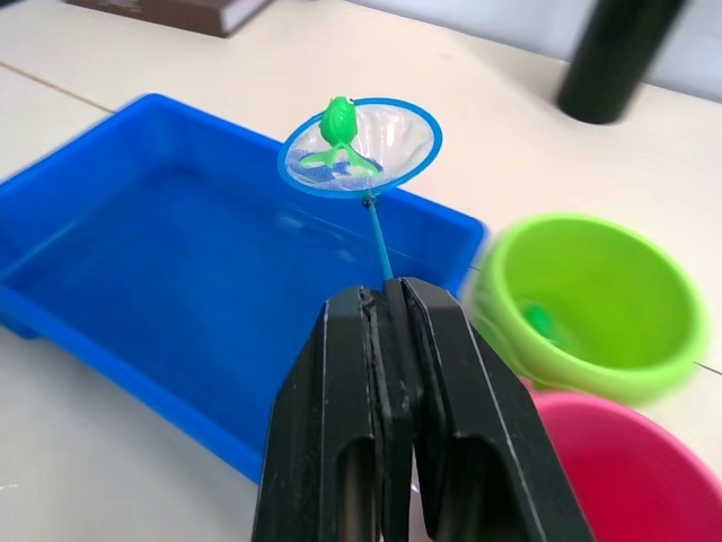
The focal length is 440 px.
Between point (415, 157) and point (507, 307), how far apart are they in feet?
0.283

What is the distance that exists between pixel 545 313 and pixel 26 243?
34.8 centimetres

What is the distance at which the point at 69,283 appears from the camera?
0.985 ft

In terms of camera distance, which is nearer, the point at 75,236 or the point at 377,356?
the point at 377,356

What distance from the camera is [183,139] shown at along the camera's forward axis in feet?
1.196

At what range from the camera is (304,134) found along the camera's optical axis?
0.218 metres

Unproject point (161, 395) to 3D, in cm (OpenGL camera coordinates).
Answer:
(-8.9, -5.7, -19.8)

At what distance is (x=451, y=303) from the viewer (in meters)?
0.075

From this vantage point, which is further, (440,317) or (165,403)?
(165,403)

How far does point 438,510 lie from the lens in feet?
0.206

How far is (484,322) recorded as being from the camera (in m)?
0.235

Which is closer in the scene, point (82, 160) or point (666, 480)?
point (666, 480)

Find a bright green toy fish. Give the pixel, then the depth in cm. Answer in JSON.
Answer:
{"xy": [337, 121], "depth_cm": 19.8}

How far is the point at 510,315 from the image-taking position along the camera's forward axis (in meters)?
0.217

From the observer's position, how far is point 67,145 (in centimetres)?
30.6

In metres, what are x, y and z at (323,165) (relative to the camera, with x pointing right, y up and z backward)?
(-0.017, 0.046, -0.200)

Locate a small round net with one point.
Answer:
(361, 148)

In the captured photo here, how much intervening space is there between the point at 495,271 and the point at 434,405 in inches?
7.25
